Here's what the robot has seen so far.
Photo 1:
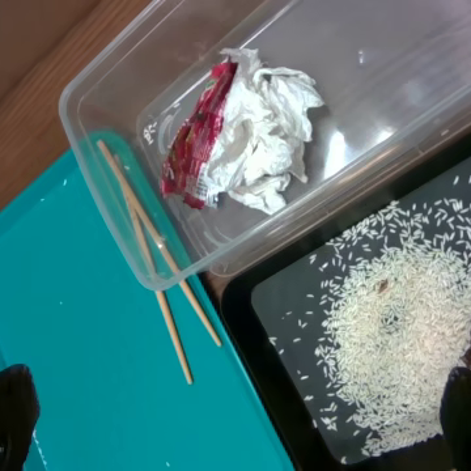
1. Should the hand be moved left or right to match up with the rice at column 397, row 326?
right
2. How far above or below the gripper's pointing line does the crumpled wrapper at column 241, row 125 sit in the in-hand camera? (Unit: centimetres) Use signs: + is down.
-0.9
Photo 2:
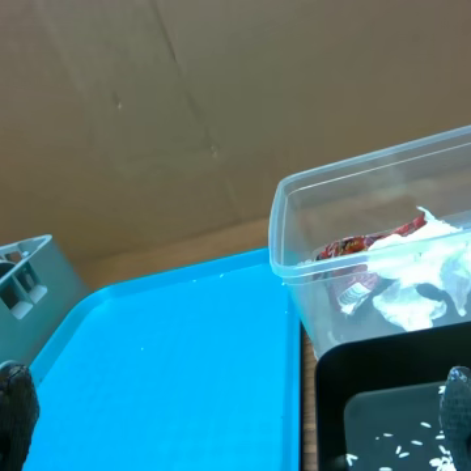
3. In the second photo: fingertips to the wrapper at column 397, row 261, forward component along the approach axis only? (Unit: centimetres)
17.2
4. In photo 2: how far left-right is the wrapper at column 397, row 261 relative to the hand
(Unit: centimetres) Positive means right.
10.3
